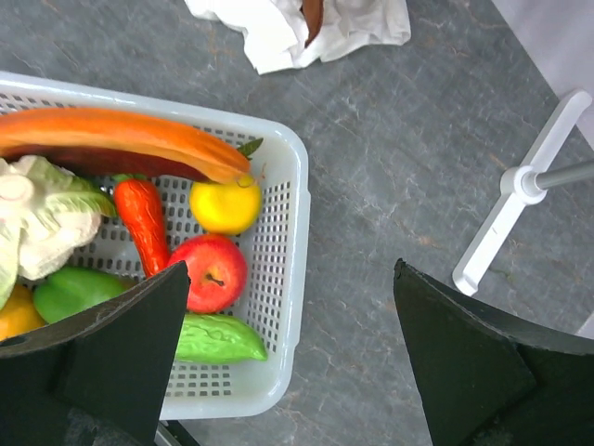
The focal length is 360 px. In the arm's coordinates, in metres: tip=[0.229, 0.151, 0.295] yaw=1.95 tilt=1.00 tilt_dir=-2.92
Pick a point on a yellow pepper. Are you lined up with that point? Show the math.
Yellow pepper: pixel (19, 316)
Spot straight below the gripper: (241, 270)
Offset right in the image ≈ -0.192 m
Offset up in the image ≈ -0.040 m
Image right, in the arm's axes = (cos(yaw), sin(yaw)) = (cos(1.95), sin(1.95)) = (-0.370, 0.929)
Image up, in the arm's axes = (-sin(yaw), cos(yaw)) = (-0.929, -0.370)
Move = offset right × image right + offset up × image up = -0.192 × (-0.370, 0.929) + (-0.040) × (-0.929, -0.370) = (0.108, -0.164) m
Goal = tip + move = (0.229, 0.151) + (0.108, -0.164) = (0.337, -0.013) m
Distance to move = √(0.108² + (-0.164)²) = 0.196 m
Lined up (within 0.02 m)? 0.196 ≥ 0.02, so no
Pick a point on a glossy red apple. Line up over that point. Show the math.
Glossy red apple: pixel (217, 267)
Spot straight below the gripper: (241, 270)
Offset right in the image ≈ -0.023 m
Offset up in the image ≈ 0.003 m
Image right, in the arm's axes = (cos(yaw), sin(yaw)) = (cos(1.95), sin(1.95)) = (-0.370, 0.929)
Image up, in the arm's axes = (-sin(yaw), cos(yaw)) = (-0.929, -0.370)
Move = offset right × image right + offset up × image up = -0.023 × (-0.370, 0.929) + 0.003 × (-0.929, -0.370) = (0.006, -0.022) m
Goal = tip + move = (0.229, 0.151) + (0.006, -0.022) = (0.235, 0.129) m
Distance to move = √(0.006² + (-0.022)²) = 0.023 m
Already lined up (within 0.02 m)? 0.023 ≥ 0.02, so no
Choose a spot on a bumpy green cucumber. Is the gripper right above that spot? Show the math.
Bumpy green cucumber: pixel (211, 338)
Spot straight below the gripper: (241, 270)
Offset right in the image ≈ -0.027 m
Offset up in the image ≈ -0.063 m
Image right, in the arm's axes = (cos(yaw), sin(yaw)) = (cos(1.95), sin(1.95)) = (-0.370, 0.929)
Image up, in the arm's axes = (-sin(yaw), cos(yaw)) = (-0.929, -0.370)
Move = offset right × image right + offset up × image up = -0.027 × (-0.370, 0.929) + (-0.063) × (-0.929, -0.370) = (0.069, -0.002) m
Goal = tip + move = (0.229, 0.151) + (0.069, -0.002) = (0.298, 0.149) m
Distance to move = √(0.069² + (-0.002)²) = 0.069 m
Lined up (within 0.02 m)? 0.069 ≥ 0.02, so no
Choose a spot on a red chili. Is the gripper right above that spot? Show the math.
Red chili: pixel (136, 199)
Spot straight below the gripper: (241, 270)
Offset right in the image ≈ -0.102 m
Offset up in the image ≈ 0.070 m
Image right, in the arm's axes = (cos(yaw), sin(yaw)) = (cos(1.95), sin(1.95)) = (-0.370, 0.929)
Image up, in the arm's axes = (-sin(yaw), cos(yaw)) = (-0.929, -0.370)
Move = offset right × image right + offset up × image up = -0.102 × (-0.370, 0.929) + 0.070 × (-0.929, -0.370) = (-0.027, -0.121) m
Goal = tip + move = (0.229, 0.151) + (-0.027, -0.121) = (0.202, 0.030) m
Distance to move = √((-0.027)² + (-0.121)²) = 0.124 m
Lined up (within 0.02 m)? 0.124 ≥ 0.02, so no
